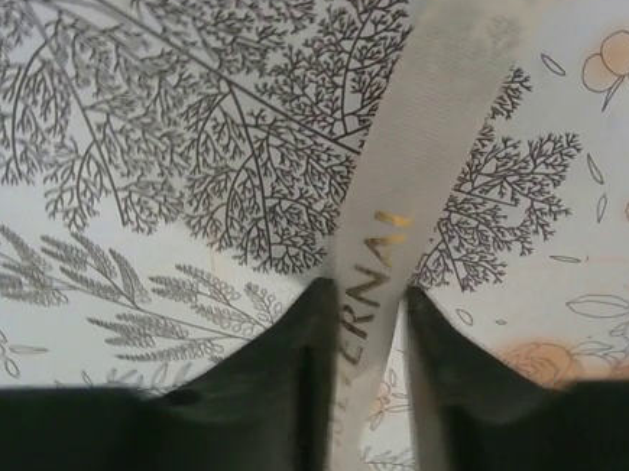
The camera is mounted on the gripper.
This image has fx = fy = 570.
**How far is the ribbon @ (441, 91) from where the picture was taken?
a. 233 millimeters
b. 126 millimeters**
b.

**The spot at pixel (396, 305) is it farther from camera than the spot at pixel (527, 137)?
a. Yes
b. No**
a.

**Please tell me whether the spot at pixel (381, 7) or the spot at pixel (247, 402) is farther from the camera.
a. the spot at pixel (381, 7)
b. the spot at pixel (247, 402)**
a.

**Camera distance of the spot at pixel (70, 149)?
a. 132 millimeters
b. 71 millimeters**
a.

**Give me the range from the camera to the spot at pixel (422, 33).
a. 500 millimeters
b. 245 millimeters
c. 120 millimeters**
c.

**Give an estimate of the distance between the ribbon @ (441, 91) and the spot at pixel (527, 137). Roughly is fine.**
25 millimeters

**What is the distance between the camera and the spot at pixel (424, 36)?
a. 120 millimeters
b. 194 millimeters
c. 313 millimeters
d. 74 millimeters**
a.

